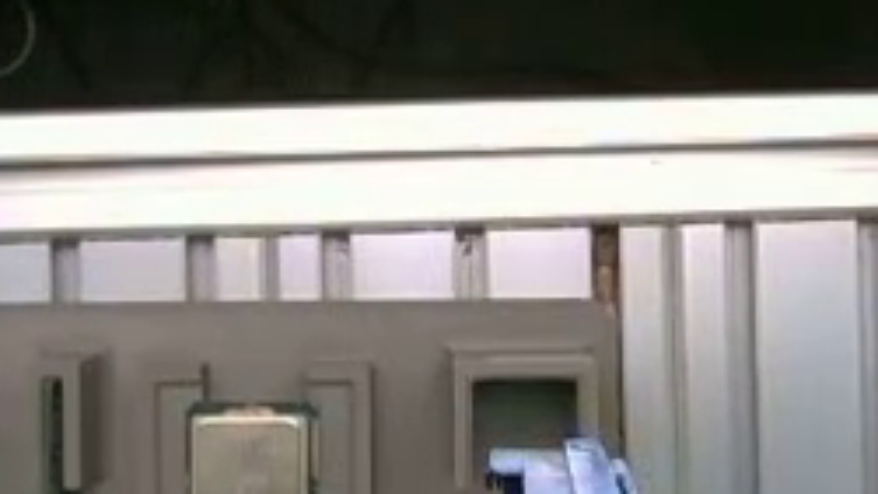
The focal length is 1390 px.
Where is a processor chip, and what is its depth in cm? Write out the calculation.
Pixel: (250, 450)
Edges: (190, 469), (313, 469)
Apparent size = 313 - 190 = 123 px
Physical size ~ 3.4 cm
Distance from the camera = focal length * physical size / apparent size = 1390 * 3.4 / 123 = 38.4 cm
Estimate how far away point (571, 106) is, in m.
0.412
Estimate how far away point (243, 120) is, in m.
0.409
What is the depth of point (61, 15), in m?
1.240
